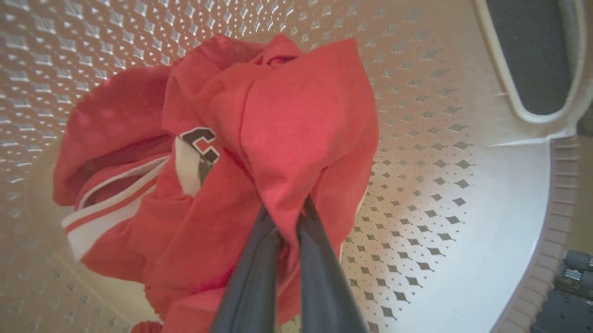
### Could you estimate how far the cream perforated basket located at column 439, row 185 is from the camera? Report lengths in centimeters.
16 centimeters.

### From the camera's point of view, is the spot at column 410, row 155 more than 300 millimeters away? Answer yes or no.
No.

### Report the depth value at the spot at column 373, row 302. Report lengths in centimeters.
15 centimeters.

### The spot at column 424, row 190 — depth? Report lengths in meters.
0.17 meters.

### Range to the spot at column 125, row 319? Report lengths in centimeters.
17 centimeters.

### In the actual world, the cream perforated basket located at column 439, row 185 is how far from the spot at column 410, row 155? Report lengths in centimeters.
3 centimeters.

